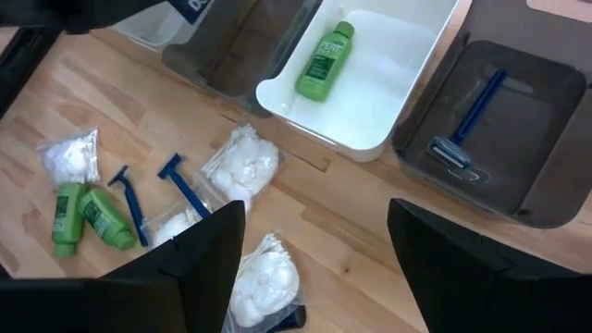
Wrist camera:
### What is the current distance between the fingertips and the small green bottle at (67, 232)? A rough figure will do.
439 millimeters.

